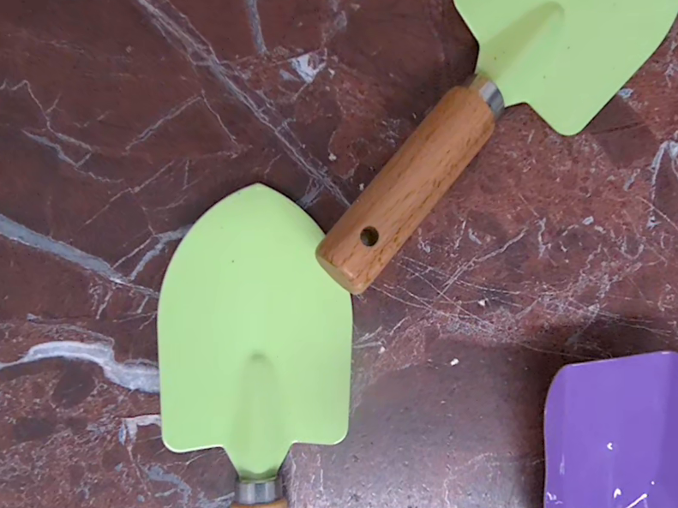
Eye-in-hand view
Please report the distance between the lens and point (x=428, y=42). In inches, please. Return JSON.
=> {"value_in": 9.0}
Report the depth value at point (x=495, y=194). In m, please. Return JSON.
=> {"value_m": 0.232}
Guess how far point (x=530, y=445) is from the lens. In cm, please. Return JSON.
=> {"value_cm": 23.5}
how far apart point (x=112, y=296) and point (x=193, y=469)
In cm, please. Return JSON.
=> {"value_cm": 7.2}
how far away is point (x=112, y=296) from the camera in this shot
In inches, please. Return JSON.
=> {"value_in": 9.0}
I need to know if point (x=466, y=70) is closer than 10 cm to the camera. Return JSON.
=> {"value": false}
